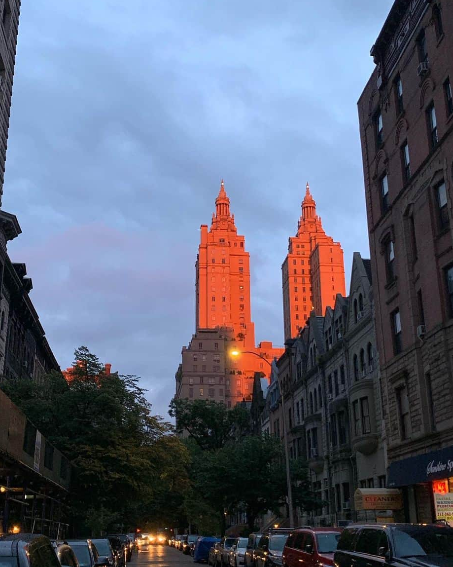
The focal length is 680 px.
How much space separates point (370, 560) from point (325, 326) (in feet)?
111

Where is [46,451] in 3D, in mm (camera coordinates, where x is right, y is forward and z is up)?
(-4808, 18108, -4467)

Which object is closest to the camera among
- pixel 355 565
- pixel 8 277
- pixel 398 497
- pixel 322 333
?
pixel 355 565

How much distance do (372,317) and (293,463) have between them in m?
12.4

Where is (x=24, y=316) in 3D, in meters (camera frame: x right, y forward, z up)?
(-12.93, 43.60, -2.12)

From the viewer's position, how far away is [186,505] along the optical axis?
69.6m

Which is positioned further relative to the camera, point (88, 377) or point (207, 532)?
point (207, 532)

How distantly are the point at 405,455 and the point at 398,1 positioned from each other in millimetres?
20259

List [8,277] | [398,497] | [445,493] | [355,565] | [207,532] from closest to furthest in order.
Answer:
1. [355,565]
2. [445,493]
3. [398,497]
4. [8,277]
5. [207,532]

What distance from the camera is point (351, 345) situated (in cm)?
3983

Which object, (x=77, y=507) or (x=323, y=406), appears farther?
(x=323, y=406)

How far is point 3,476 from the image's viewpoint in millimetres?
17151

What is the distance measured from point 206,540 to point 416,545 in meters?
34.6

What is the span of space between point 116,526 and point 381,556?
234 feet

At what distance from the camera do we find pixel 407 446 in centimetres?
2884

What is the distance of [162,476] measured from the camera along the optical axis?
31.2 m

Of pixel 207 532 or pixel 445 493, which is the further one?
pixel 207 532

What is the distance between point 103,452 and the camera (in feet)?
94.1

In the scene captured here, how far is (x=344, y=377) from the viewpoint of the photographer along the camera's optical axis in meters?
41.0

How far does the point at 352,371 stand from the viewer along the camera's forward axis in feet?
129

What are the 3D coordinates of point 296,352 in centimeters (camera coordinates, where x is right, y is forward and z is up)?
(548, 5396, -544)

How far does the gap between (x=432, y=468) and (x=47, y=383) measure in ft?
57.8

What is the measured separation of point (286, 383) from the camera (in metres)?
56.7
